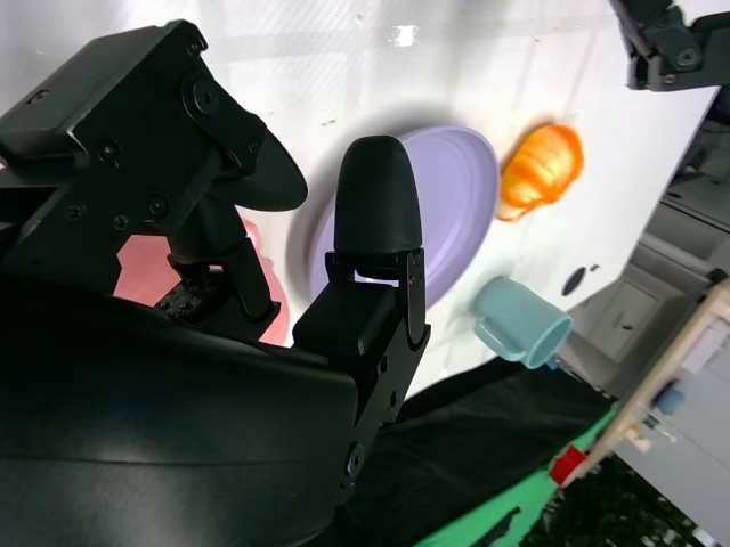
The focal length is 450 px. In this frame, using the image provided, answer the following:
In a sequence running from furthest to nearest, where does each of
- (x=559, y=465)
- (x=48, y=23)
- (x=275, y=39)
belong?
(x=559, y=465), (x=275, y=39), (x=48, y=23)

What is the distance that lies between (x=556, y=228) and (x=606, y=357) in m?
1.83

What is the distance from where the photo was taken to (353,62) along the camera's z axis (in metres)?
0.28

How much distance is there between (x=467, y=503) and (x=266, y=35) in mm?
839

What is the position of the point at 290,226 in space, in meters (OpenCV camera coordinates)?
(-0.057, -0.037, 0.327)

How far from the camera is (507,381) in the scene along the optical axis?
3.470 ft

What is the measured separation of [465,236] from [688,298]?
186.8cm

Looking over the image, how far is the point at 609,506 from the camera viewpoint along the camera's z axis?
4.30m

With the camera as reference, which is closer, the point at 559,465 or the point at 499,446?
the point at 499,446

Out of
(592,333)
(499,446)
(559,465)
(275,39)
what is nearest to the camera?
(275,39)

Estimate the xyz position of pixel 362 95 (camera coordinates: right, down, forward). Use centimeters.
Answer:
(-0.4, -12.2, 30.0)

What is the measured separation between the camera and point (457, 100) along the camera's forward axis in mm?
348

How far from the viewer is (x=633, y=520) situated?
4.19m

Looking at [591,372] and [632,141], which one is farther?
[591,372]

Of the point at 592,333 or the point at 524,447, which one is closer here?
the point at 524,447

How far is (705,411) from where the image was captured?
2.15m

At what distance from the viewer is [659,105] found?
1.832ft

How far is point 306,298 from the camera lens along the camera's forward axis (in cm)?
37.5

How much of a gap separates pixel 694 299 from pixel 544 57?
1.88 meters

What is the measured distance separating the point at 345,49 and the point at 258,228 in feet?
0.42

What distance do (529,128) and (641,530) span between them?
5103 mm

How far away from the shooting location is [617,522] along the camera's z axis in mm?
4252

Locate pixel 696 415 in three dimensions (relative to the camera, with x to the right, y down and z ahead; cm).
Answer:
(161.3, 68.3, 218.5)
